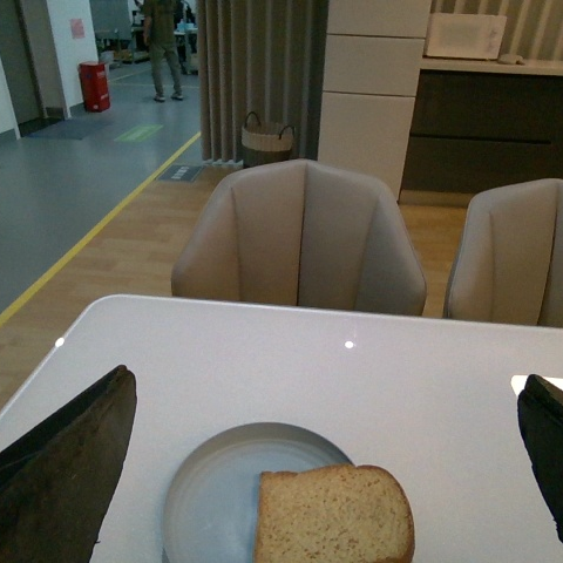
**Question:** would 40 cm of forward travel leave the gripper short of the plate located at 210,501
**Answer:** nope

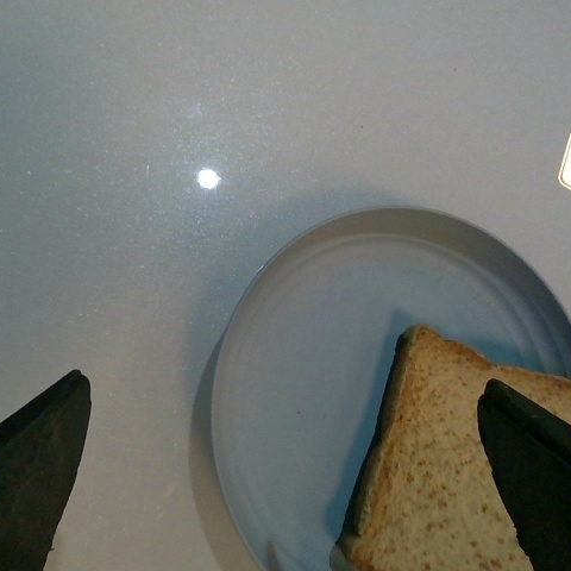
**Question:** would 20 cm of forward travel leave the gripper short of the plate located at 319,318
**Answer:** nope

